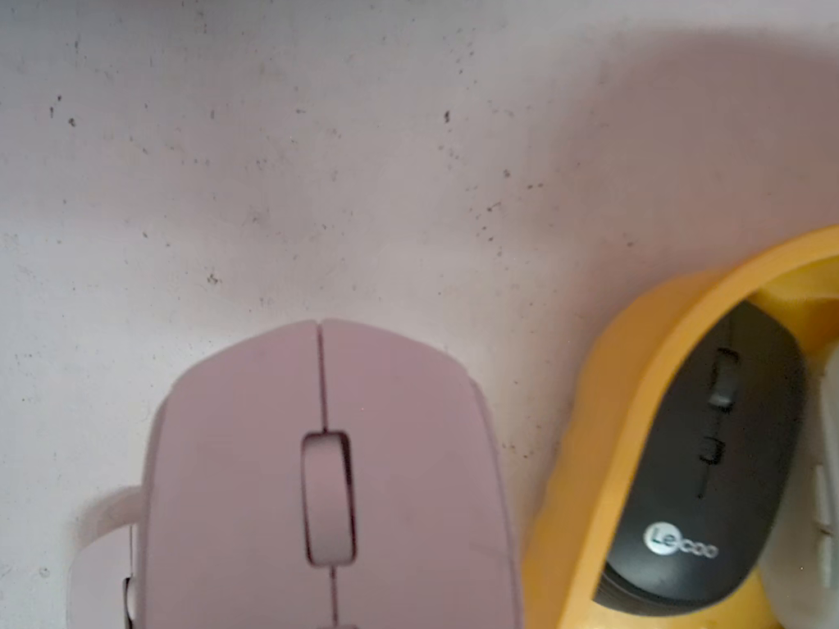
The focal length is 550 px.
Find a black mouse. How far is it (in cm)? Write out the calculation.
Position in the image: (701, 506)
Edge pixels: (664, 614), (766, 314)
Apparent size = √((766 - 664)² + (614 - 314)²) = 317 px
True size ≈ 8.9 cm
Distance from the camera = focal length × true size / apparent size = 550 × 8.9 / 317 = 15.4 cm
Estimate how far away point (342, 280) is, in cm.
18.5
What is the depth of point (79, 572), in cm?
19.6
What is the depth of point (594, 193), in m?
0.176
